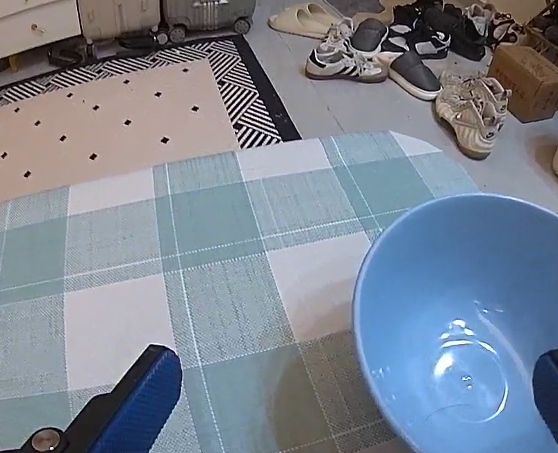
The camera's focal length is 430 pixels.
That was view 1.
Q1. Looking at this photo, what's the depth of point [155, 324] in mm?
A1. 303 mm

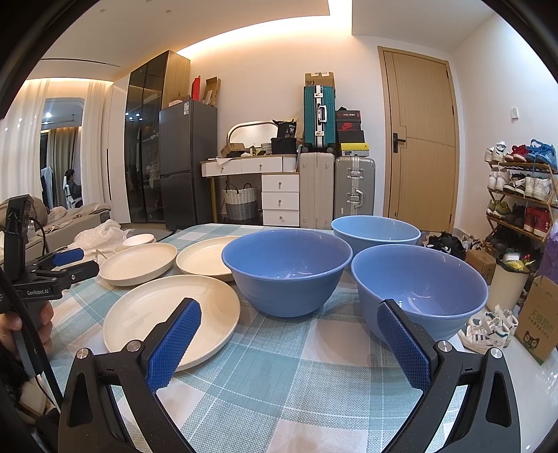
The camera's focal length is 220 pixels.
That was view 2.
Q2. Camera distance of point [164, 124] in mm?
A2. 2034 mm

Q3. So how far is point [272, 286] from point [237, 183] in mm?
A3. 2374 mm

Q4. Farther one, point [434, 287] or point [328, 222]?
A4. point [328, 222]

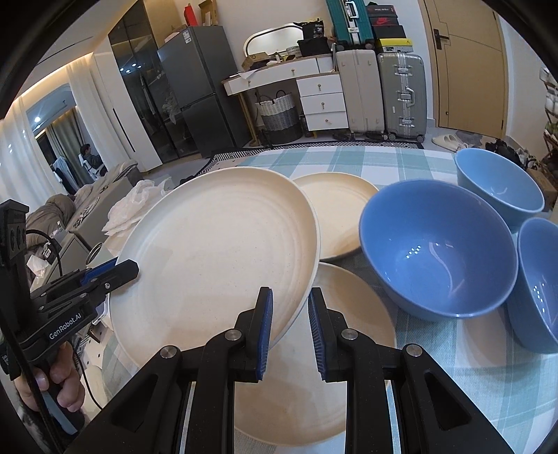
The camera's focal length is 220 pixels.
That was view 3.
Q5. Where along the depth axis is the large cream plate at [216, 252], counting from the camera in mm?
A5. 184 mm

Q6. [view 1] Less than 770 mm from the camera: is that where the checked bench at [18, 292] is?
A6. yes

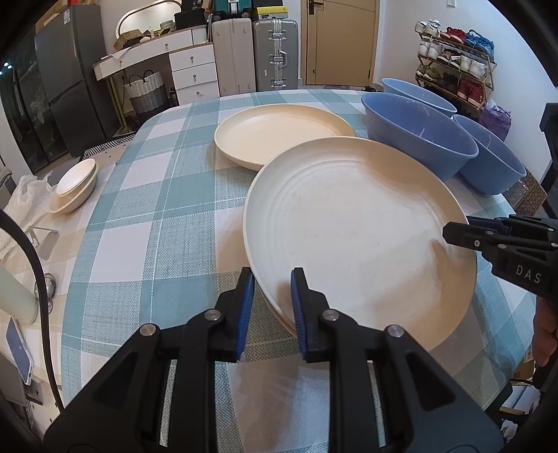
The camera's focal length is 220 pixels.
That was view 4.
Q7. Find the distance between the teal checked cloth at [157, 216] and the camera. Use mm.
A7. 267 mm

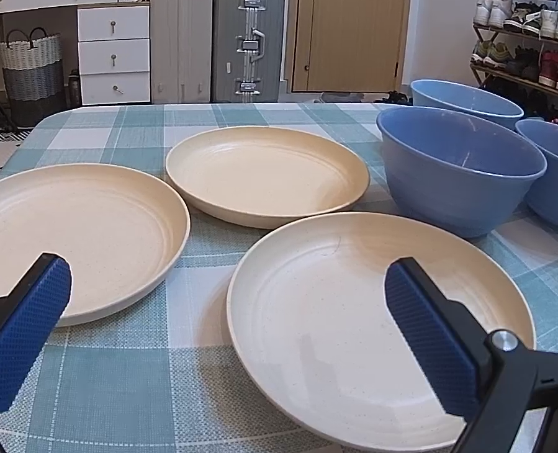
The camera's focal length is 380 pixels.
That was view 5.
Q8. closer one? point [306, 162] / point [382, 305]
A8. point [382, 305]

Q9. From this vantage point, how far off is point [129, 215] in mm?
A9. 373 mm

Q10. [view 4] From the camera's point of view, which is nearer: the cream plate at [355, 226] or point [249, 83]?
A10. the cream plate at [355, 226]

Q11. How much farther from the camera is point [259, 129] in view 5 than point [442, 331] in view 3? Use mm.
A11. 368 mm

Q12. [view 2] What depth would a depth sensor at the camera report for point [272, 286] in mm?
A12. 227 mm

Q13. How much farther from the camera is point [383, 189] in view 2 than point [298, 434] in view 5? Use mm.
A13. 2086 mm

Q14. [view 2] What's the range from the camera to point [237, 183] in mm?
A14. 2413 mm

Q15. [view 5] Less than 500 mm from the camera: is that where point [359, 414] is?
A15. yes

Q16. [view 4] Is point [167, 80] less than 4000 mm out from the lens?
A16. yes

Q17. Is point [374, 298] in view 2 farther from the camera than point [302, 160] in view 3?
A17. no

